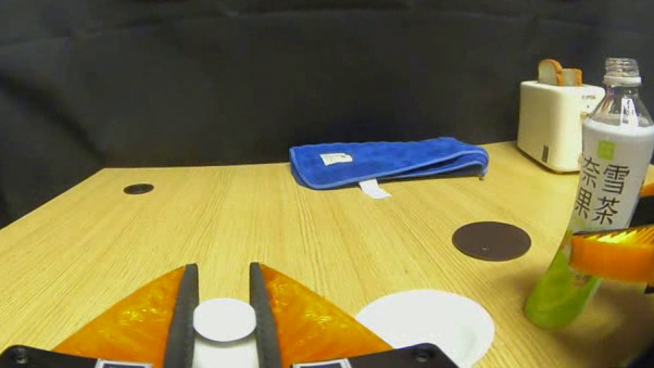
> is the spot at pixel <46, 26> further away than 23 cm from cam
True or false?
true
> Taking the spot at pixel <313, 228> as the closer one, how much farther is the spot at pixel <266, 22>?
The spot at pixel <266, 22> sits 11.1 cm further back.
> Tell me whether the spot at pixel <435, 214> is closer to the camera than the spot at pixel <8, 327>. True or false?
false
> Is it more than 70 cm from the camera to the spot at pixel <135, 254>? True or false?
false
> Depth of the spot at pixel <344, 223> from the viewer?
Roughly 47.7 cm from the viewpoint.
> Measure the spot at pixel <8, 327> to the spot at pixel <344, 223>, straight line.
I get 41.5 cm.
